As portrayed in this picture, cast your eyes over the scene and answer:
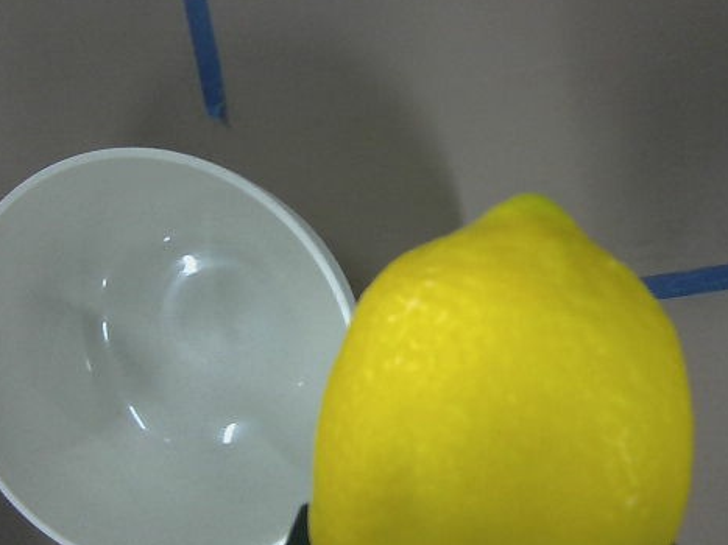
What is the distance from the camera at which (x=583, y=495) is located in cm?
10.7

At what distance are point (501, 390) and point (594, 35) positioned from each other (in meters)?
0.20

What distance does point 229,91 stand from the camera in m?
0.30

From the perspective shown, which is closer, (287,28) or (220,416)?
(287,28)

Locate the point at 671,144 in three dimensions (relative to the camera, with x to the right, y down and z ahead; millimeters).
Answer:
(116, -49, 268)

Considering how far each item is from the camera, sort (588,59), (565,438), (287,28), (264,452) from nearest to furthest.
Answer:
(565,438), (588,59), (287,28), (264,452)

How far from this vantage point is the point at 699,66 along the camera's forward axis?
0.26 meters

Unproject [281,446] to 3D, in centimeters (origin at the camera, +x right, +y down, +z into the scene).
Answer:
(-3.5, 7.4, 31.4)

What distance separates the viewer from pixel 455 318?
0.11 metres

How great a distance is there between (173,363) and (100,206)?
8.3 cm

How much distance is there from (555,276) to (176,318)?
236 mm

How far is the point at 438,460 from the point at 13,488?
0.22 m

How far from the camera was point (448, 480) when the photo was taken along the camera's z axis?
110 millimetres

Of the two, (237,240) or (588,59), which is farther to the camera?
(237,240)

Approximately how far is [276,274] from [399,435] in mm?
202

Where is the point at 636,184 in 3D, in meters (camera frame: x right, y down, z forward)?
(0.105, -0.034, 0.272)

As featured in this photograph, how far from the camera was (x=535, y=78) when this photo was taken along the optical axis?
0.28 m

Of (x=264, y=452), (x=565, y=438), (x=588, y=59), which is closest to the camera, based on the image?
(x=565, y=438)

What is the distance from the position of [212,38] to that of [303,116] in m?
0.05

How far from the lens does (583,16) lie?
0.879 feet

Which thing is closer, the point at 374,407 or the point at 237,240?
the point at 374,407

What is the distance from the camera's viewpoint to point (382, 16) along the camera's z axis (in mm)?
284

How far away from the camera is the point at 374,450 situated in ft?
0.38
